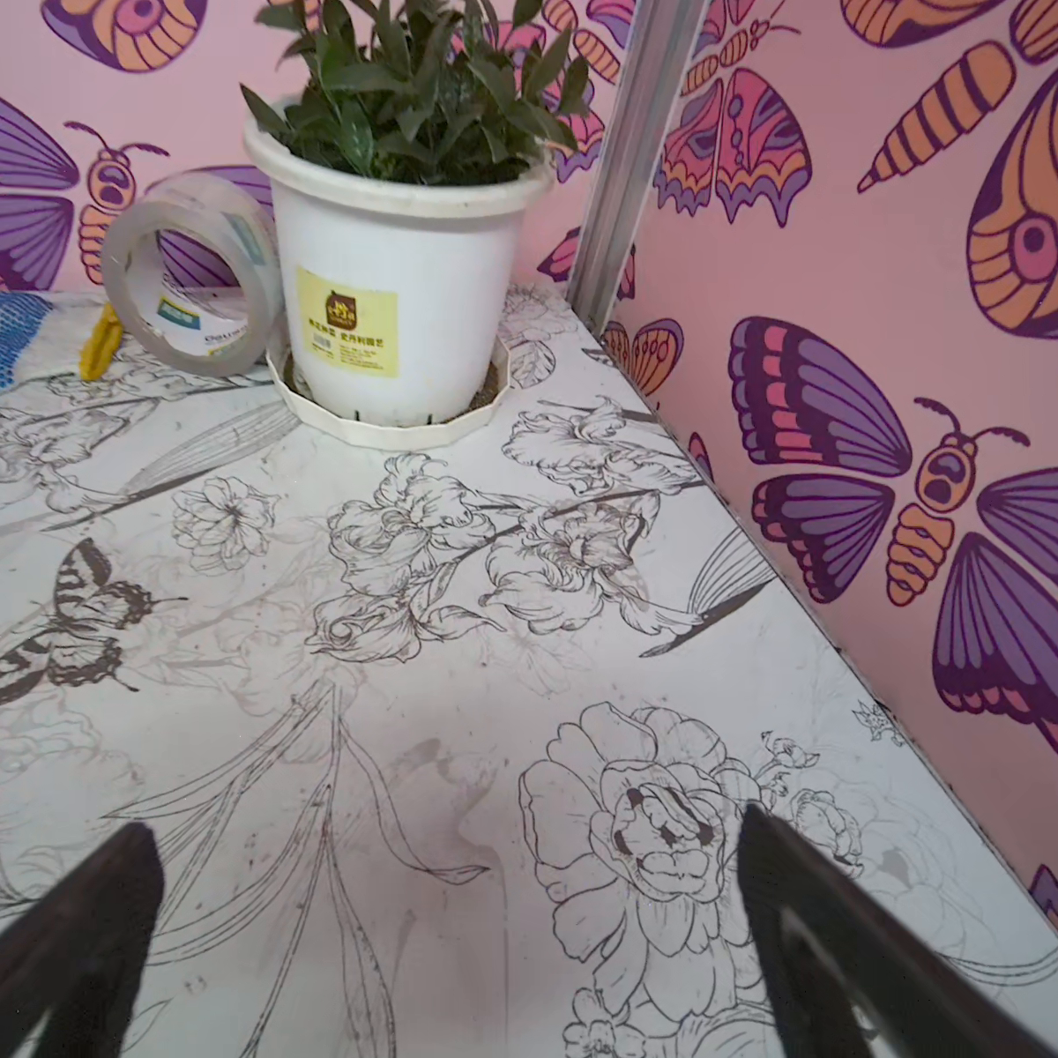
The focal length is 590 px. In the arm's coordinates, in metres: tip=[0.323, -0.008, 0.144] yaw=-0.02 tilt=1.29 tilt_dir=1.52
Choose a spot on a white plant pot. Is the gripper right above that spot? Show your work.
White plant pot: at (396, 255)
Where the gripper would land: (414, 1030)
Offset right in the picture ~ -0.028 m
Offset up in the picture ~ 0.260 m
Picture right, in the arm's axes = (cos(yaw), sin(yaw)) = (cos(-0.02), sin(-0.02)) = (1.000, -0.020)
Picture up, in the arm's axes = (-sin(yaw), cos(yaw)) = (0.020, 1.000)
Move = offset right * picture right + offset up * picture up = -0.028 * (1.000, -0.020) + 0.260 * (0.020, 1.000) = (-0.023, 0.261) m
Target = tip + move = (0.323, -0.008) + (-0.023, 0.261) = (0.300, 0.253) m
Length of the move = sqrt((-0.023)**2 + 0.261**2) = 0.262 m
Lined up (within 0.02 m)? 0.262 >= 0.02, so no
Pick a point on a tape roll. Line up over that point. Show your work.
Tape roll: at (208, 328)
Where the gripper would land: (414, 1030)
Offset right in the picture ~ -0.161 m
Offset up in the picture ~ 0.346 m
Picture right, in the arm's axes = (cos(yaw), sin(yaw)) = (cos(-0.02), sin(-0.02)) = (1.000, -0.020)
Picture up, in the arm's axes = (-sin(yaw), cos(yaw)) = (0.020, 1.000)
Move = offset right * picture right + offset up * picture up = -0.161 * (1.000, -0.020) + 0.346 * (0.020, 1.000) = (-0.154, 0.349) m
Target = tip + move = (0.323, -0.008) + (-0.154, 0.349) = (0.169, 0.341) m
Length of the move = sqrt((-0.154)**2 + 0.349**2) = 0.381 m
Lined up before the move (within 0.02 m)? 0.381 >= 0.02, so no
